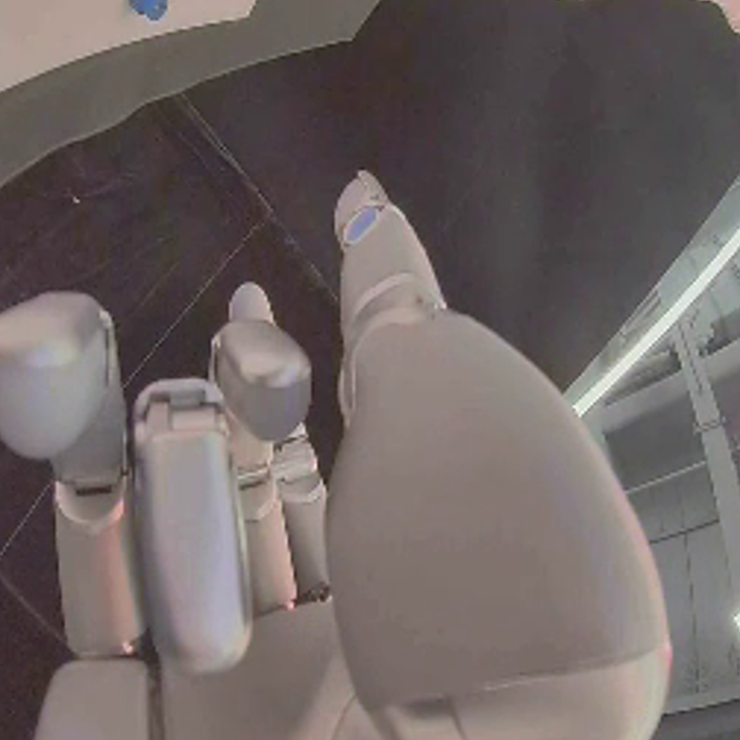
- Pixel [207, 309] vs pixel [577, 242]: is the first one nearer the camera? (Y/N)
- Y
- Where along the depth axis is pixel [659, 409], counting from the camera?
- 2475 millimetres
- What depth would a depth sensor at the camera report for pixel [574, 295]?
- 1141 millimetres
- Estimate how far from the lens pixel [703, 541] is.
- 2036 millimetres
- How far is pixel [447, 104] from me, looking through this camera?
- 894 millimetres
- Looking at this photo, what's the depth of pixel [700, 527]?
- 2082 millimetres
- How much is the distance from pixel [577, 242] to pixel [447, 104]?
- 511 millimetres
